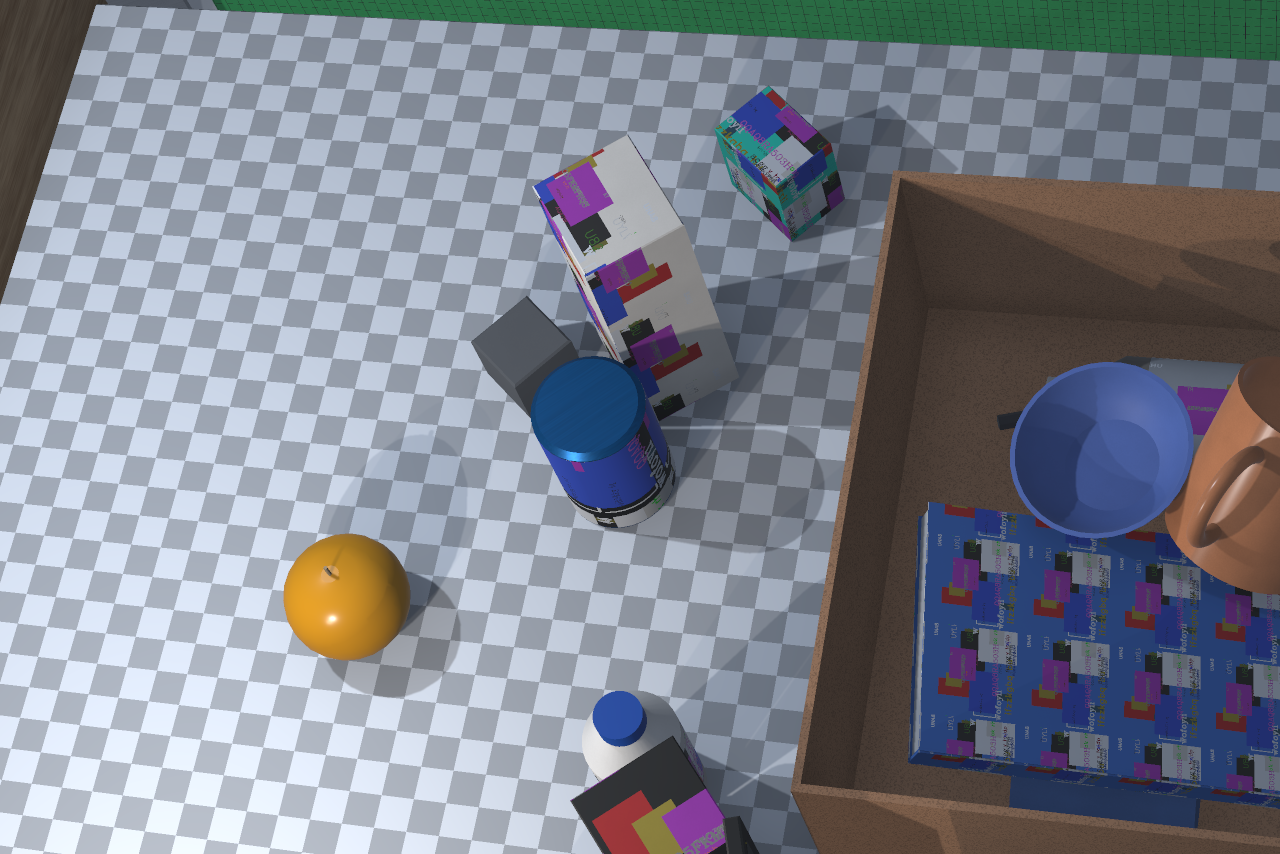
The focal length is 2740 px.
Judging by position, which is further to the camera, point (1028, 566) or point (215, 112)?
point (215, 112)

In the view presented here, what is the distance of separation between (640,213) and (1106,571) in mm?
351

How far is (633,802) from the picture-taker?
1.503 m

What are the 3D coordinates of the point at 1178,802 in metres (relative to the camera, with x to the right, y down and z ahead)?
(0.310, 0.216, 1.575)

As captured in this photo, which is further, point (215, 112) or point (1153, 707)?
point (215, 112)

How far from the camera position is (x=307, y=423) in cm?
187.8

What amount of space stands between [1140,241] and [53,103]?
825mm

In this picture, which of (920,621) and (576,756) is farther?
(576,756)

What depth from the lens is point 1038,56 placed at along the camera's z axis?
1.892m

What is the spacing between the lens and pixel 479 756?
5.722 ft

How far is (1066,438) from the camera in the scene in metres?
1.622

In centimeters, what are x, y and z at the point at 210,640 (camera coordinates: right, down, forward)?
(-28.5, 14.2, 181.9)

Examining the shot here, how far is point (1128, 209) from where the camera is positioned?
1657mm

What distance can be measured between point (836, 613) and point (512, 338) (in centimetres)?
35.2

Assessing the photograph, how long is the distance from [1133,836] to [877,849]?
17.1cm

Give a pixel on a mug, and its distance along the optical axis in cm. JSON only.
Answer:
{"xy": [1236, 486], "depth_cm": 152.1}

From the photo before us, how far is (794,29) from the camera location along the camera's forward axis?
7.213 feet

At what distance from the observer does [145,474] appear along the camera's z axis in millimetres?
1886
